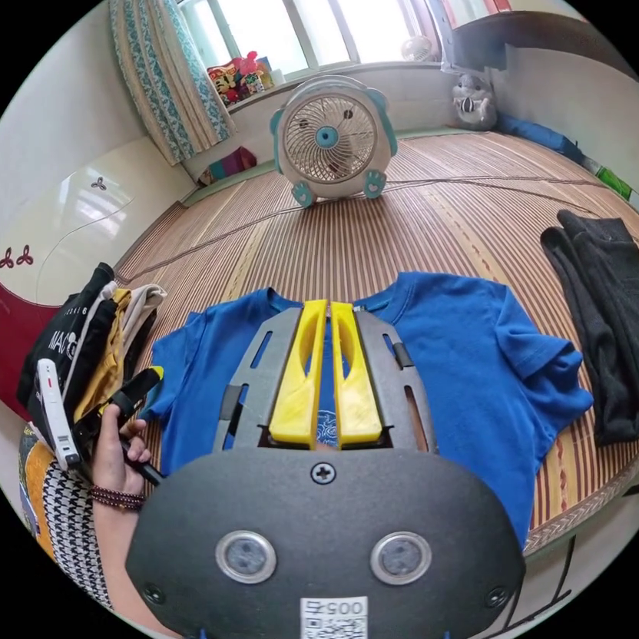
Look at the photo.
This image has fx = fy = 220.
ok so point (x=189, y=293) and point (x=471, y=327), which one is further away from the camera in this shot point (x=189, y=293)
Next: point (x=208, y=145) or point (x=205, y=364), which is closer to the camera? point (x=205, y=364)
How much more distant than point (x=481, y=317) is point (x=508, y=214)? 76 millimeters
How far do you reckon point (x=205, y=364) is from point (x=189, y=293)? 241 millimeters
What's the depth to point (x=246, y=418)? 64 millimeters
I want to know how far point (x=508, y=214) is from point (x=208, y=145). 1542 millimeters
